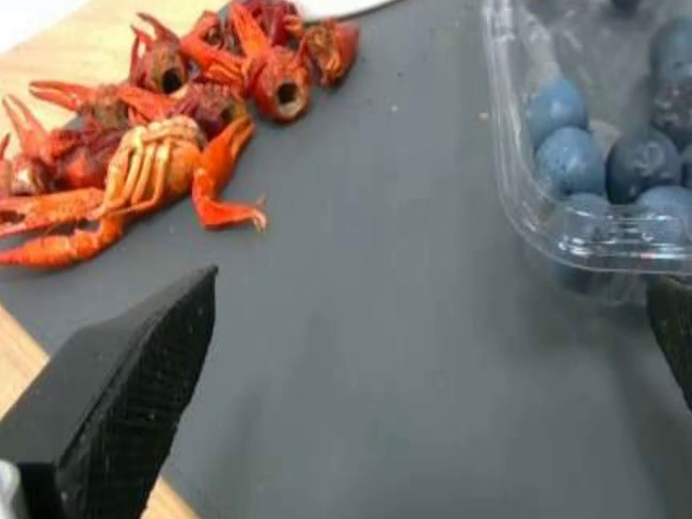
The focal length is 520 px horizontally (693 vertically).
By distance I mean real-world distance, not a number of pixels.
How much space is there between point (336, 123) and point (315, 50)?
44mm

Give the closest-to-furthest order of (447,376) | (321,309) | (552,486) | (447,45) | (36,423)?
(36,423) → (552,486) → (447,376) → (321,309) → (447,45)

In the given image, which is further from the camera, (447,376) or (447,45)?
(447,45)

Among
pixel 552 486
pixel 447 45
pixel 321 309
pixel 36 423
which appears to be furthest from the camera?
pixel 447 45

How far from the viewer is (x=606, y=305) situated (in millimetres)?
148

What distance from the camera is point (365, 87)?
0.948 feet

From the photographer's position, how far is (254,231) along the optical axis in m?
0.23

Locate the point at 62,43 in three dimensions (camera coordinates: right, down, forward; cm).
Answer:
(-31.6, -18.2, 60.9)

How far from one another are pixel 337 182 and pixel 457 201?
61mm

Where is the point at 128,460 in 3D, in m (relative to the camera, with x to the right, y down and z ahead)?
(-0.036, 0.025, 0.089)

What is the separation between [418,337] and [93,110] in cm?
26.3

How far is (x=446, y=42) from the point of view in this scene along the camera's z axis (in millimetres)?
294

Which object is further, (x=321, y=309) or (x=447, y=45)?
(x=447, y=45)

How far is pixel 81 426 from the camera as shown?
79mm

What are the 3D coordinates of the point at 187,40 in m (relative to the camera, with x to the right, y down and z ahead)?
(-0.102, -0.107, 0.347)

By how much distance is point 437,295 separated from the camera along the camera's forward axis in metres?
0.17

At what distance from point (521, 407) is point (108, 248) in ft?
0.69

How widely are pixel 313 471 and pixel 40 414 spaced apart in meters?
0.08

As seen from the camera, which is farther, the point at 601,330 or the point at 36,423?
the point at 601,330

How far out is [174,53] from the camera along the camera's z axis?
340mm

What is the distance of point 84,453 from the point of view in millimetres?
77

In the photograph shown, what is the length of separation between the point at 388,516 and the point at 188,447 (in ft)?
0.23

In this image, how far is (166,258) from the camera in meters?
0.24
